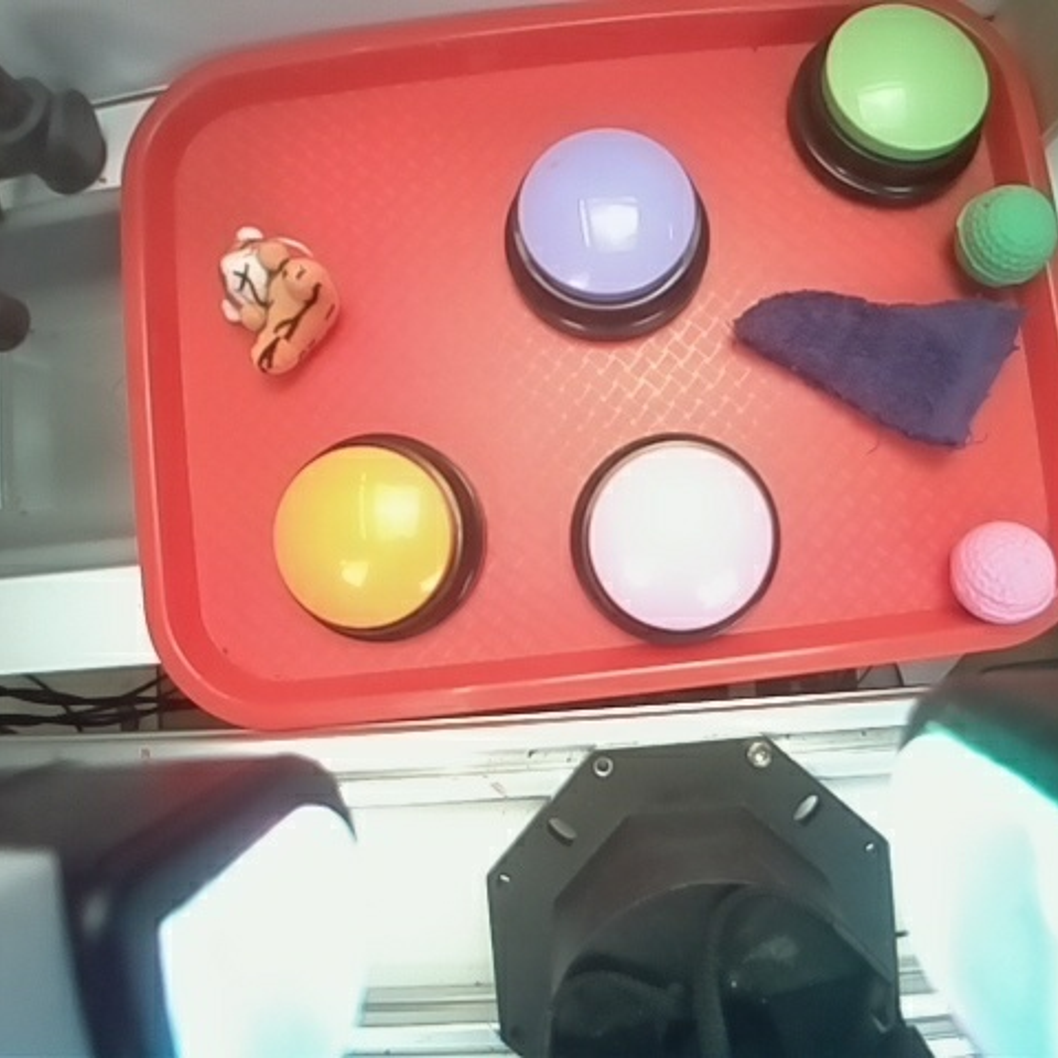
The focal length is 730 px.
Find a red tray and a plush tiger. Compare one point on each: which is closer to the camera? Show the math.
Red tray: pixel (384, 144), depth ≈ 31.7 cm
Plush tiger: pixel (281, 296), depth ≈ 28.2 cm
Comparison: 28.2 < 31.7
Closer to the camera: plush tiger
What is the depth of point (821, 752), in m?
0.292
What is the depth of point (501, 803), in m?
0.296
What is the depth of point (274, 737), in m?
0.299
